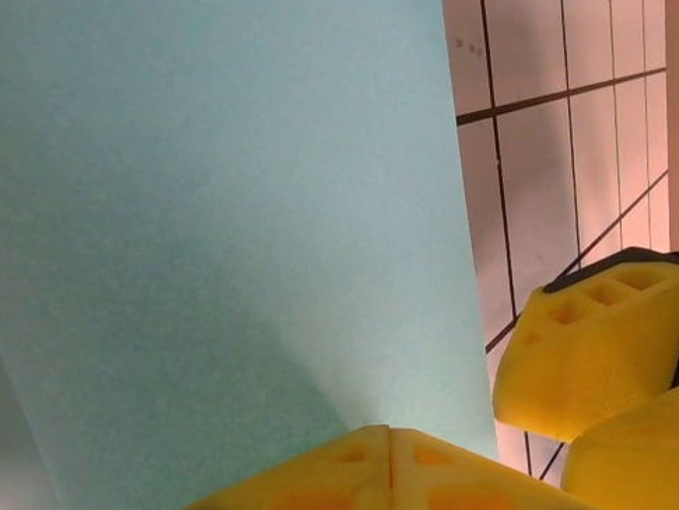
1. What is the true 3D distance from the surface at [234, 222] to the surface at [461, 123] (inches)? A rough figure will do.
Close to 5 inches.
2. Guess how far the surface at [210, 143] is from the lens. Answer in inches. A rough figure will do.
Roughly 5 inches.
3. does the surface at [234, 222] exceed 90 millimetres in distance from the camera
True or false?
true
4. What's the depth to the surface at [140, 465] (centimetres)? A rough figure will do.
It's roughly 11 centimetres from the lens.
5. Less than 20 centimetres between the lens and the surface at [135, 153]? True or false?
true
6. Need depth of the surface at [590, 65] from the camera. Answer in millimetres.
It's about 338 millimetres away.
